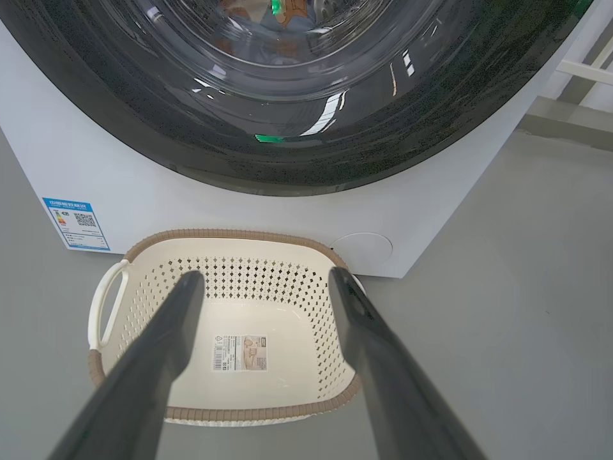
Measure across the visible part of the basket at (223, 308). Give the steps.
Physical size ≈ 22.5 cm
Endpoints: (223, 230), (223, 426)
Size in the image = 426 - 230 = 196 px
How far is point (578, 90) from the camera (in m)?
0.987
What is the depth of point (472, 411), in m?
0.414
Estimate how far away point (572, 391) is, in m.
0.448
